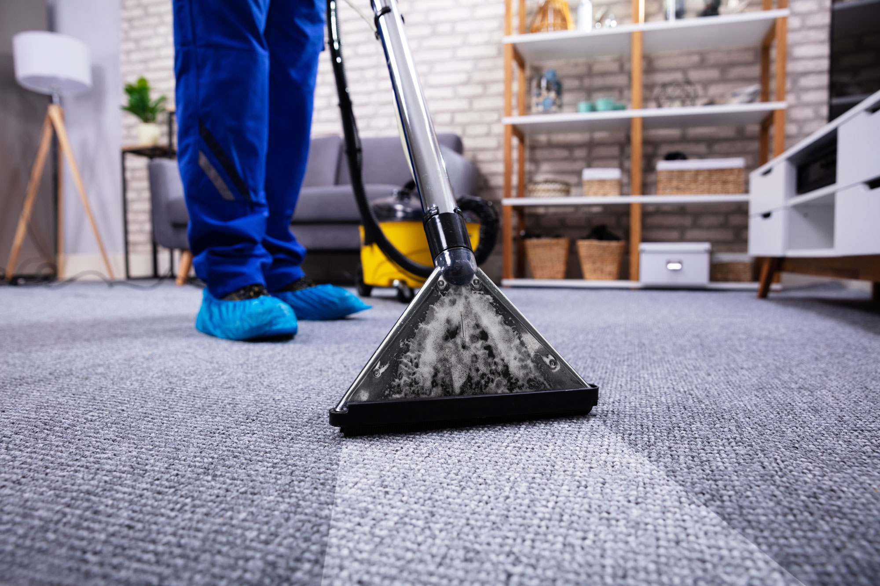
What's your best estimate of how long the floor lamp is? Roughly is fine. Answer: It comes to about 5 feet.
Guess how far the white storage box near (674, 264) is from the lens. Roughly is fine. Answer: I'd say 10 feet.
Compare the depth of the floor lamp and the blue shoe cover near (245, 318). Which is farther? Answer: That's the floor lamp.
